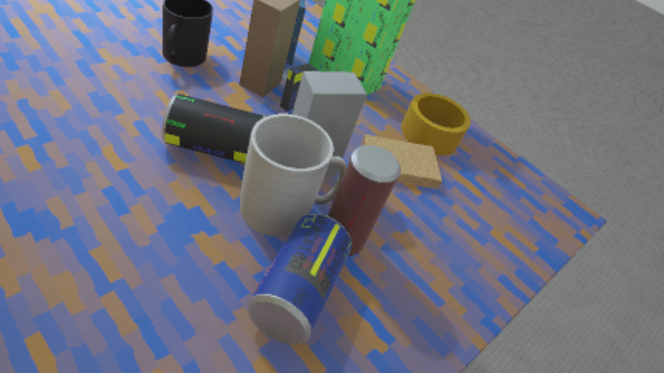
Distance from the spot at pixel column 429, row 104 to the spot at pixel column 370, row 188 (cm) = 34.6
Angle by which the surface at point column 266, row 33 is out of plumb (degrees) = 1
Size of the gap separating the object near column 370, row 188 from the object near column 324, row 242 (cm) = 0.7
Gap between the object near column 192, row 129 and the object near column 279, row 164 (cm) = 1.5
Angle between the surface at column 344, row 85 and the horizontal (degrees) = 1
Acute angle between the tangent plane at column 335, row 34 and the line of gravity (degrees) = 0
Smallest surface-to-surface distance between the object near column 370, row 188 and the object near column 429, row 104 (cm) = 20.7
